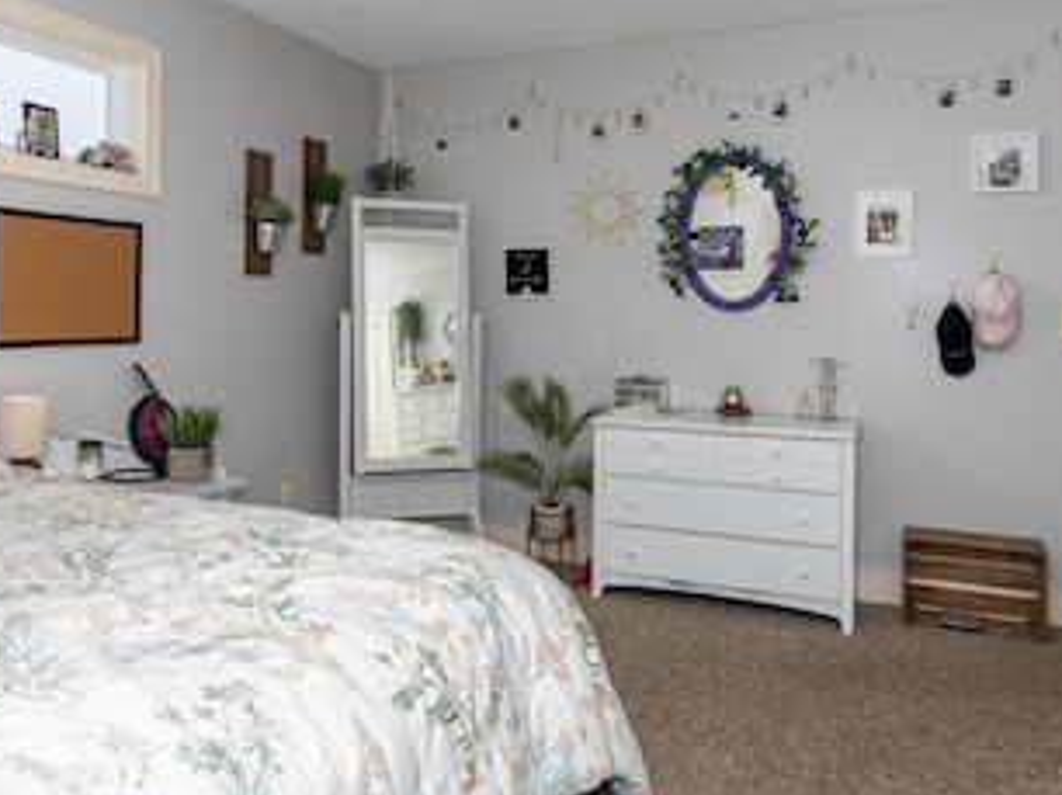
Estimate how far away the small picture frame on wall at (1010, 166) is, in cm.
389.8
